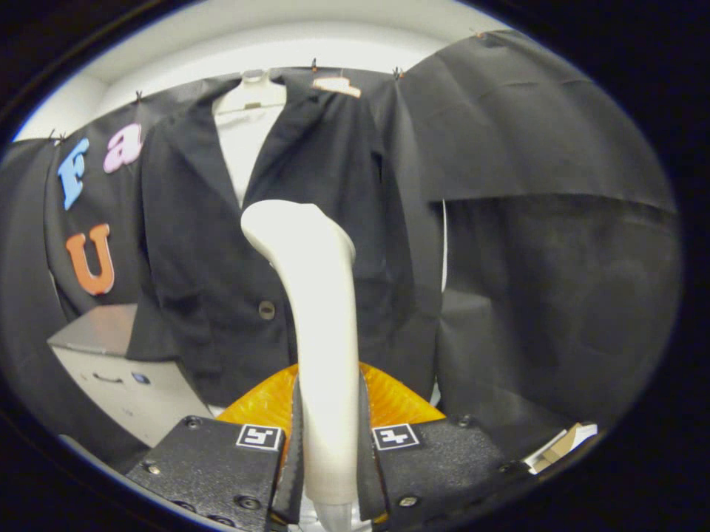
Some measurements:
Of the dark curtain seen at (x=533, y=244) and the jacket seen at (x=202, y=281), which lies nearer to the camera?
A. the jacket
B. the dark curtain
A.
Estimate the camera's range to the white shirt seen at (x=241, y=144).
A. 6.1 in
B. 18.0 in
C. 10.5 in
C.
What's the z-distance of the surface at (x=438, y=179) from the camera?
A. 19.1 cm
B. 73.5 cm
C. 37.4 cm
B.
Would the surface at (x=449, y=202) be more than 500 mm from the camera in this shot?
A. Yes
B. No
A.
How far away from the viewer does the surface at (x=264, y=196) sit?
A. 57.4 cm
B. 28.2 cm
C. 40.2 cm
B.
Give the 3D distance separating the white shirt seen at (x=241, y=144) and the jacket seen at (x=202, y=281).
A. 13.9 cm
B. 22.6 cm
B.
